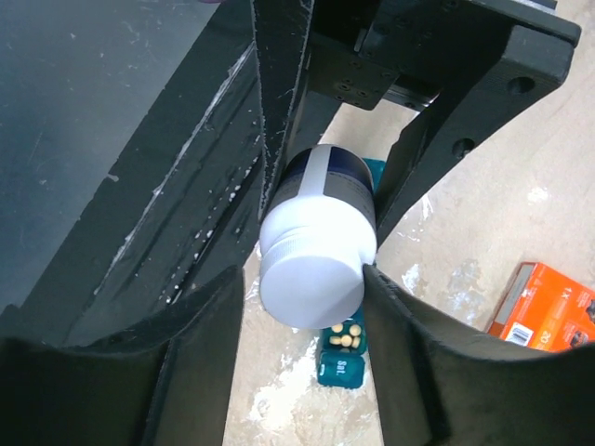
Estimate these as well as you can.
### how far is it the white cap at (311,280) to the surface at (363,386)
Roughly 24.6 cm in a straight line.

### Which one is less deep in the scene, the surface at (245,255) or the white cap at (311,280)?
Looks like the white cap at (311,280).

### What's the camera's distance to the surface at (363,386)?
Looks like 33.5 cm.

### Which object, the surface at (303,200) or the surface at (85,165), has more distance to the camera?
The surface at (85,165), I'd say.

### Depth reading at the surface at (187,216)?
Roughly 33.7 cm from the viewpoint.

### Find the distance between the surface at (177,42) and the camera.
Maybe 34.4 cm.

### What distance is the surface at (431,233) from the camera at?
The depth is 34.5 cm.

